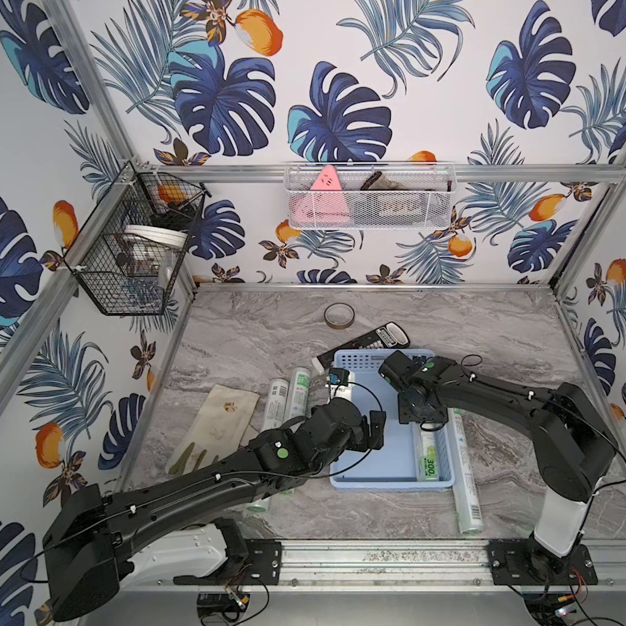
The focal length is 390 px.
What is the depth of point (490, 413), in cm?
57.8
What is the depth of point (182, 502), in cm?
46.2
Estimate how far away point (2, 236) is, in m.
0.608
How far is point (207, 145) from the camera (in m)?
0.927
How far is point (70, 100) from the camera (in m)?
0.765
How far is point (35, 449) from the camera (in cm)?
67.2
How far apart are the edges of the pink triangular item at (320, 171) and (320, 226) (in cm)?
12.2
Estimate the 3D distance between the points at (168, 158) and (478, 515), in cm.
107.1
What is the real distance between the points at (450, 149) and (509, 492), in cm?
80.2
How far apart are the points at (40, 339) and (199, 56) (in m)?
0.616
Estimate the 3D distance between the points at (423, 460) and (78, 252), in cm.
80.9
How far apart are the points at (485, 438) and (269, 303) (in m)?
0.720
